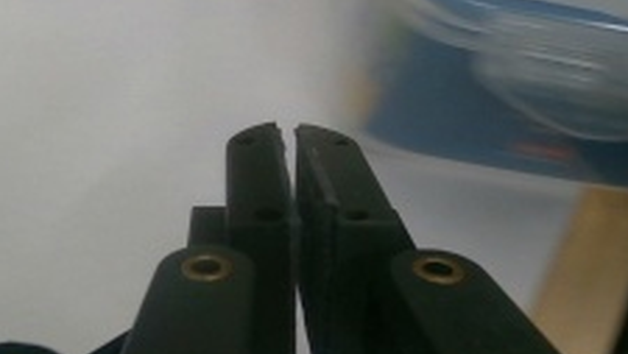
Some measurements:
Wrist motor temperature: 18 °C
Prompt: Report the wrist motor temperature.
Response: 18 °C

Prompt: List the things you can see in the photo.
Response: A black two-fingered gripper, part of a blue and clear plastic container, and a light brown strip on a pale surface.

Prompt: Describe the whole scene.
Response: A black gripper with its two fingers nearly touching points out over a pale, plain surface. A blurry blue container with clear plastic at its top is partly in view at the upper right, and a light brown strip runs along the lower right.

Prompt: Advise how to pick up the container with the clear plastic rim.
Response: Grip it gently by the rim.

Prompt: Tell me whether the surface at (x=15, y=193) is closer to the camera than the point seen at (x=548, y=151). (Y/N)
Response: Y

